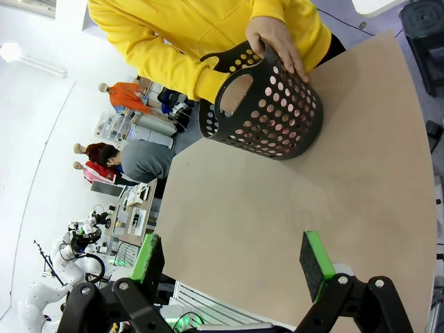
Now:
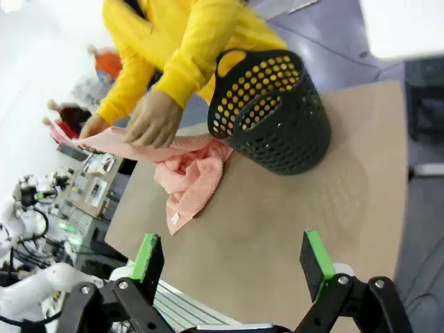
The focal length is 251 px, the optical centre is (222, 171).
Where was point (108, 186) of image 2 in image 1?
[147, 213]
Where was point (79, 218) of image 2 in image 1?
[126, 250]
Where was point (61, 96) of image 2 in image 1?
[86, 139]
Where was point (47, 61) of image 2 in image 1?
[65, 109]
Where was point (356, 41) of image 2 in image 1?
[352, 14]
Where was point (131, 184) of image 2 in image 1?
[163, 204]
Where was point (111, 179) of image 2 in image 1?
[149, 206]
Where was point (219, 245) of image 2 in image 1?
[249, 245]
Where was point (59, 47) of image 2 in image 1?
[73, 93]
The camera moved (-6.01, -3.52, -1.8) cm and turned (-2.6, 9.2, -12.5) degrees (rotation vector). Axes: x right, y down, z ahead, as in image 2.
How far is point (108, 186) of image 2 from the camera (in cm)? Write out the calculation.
In image 1: (147, 213)
Lens distortion: too large to triangulate
Estimated depth ≈ 189.6 cm
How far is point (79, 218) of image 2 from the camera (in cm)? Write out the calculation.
In image 1: (126, 250)
Lens distortion: too large to triangulate
Estimated depth ≈ 204.6 cm
